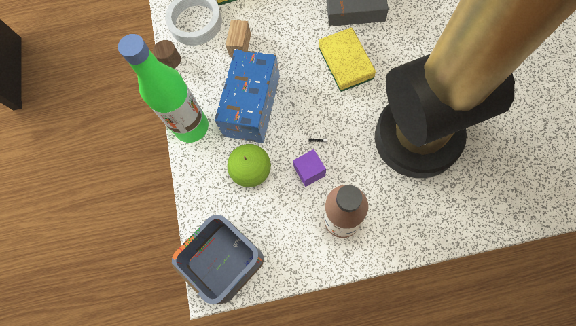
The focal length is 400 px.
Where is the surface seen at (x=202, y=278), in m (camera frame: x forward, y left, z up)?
(0.596, 0.127, -0.170)

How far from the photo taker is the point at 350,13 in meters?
0.689

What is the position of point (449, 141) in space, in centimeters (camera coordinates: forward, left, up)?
(60.2, -24.1, 3.2)

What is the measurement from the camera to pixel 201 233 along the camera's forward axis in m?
0.565

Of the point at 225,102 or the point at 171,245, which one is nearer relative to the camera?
the point at 225,102

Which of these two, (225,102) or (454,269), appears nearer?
(225,102)

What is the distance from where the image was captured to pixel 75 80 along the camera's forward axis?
5.884 feet

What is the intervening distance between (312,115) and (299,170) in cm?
11.5

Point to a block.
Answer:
[238, 36]

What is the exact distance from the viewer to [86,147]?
1686 mm

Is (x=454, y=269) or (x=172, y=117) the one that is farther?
(x=454, y=269)

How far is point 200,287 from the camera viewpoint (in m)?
0.546

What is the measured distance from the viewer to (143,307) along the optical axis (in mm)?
1466

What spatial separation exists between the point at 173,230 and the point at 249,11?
3.399 feet

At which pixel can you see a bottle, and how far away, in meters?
(164, 91), 0.524 meters

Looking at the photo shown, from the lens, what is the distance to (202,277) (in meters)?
0.596

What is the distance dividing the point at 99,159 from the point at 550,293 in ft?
5.797

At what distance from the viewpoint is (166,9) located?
728 mm

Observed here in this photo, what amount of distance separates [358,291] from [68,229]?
1.135 metres
